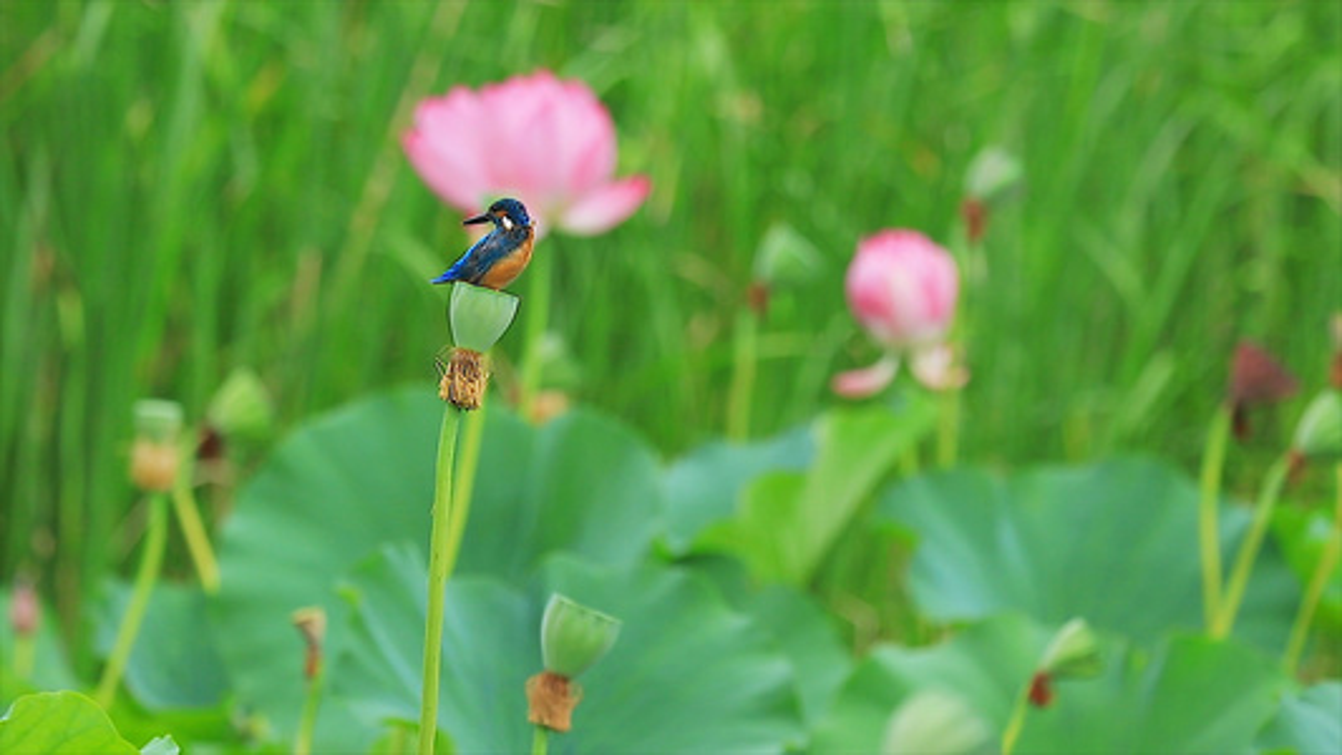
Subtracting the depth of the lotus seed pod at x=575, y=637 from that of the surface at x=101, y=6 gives 2.28 m.
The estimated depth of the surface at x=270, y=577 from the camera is 3.63 m.
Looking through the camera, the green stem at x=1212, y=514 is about 3.73 m away.
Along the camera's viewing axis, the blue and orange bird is 2.37 m out.
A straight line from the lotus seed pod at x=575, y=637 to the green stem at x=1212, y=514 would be 1.54 m long.
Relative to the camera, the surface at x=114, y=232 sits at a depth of 4.75 m.
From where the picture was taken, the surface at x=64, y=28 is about 4.85 m away.
